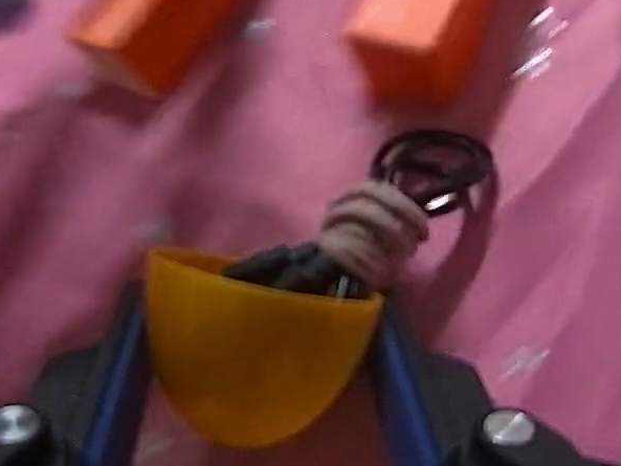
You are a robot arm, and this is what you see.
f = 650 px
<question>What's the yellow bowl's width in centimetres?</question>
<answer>3.5 cm</answer>
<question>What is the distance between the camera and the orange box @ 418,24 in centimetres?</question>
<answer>14.9 cm</answer>
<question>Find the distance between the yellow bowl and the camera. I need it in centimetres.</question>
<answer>9.8 cm</answer>
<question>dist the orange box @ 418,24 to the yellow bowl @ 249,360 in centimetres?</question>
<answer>9.0 cm</answer>
